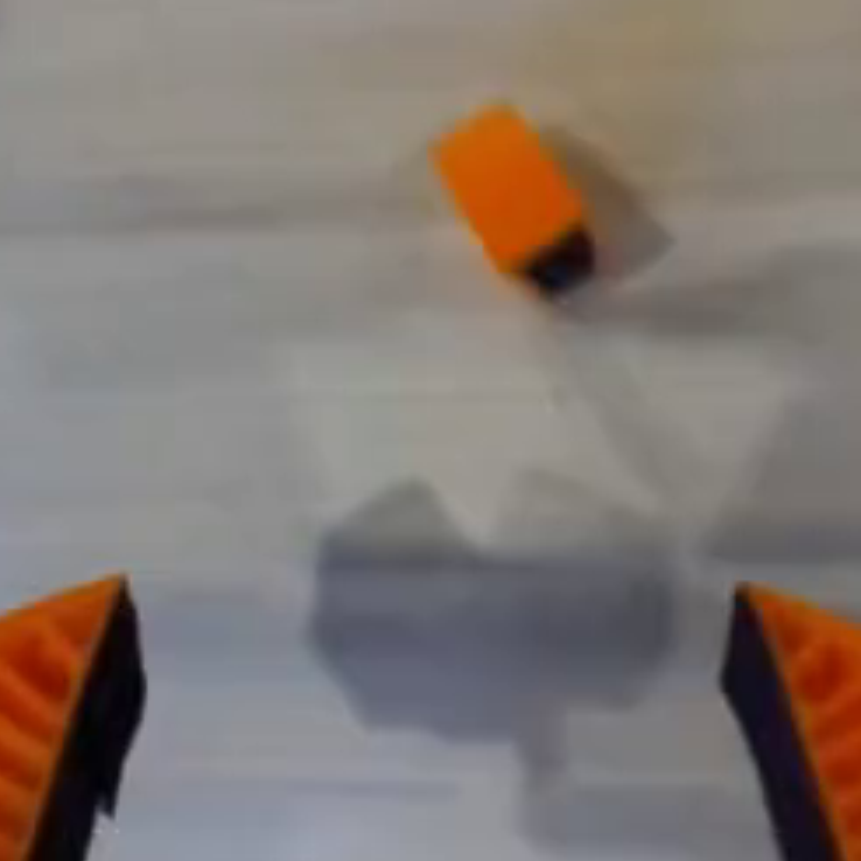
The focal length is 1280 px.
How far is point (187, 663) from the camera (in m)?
0.35
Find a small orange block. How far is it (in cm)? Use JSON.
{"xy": [519, 201], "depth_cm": 24.0}
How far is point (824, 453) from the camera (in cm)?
31.4
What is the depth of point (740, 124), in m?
0.31
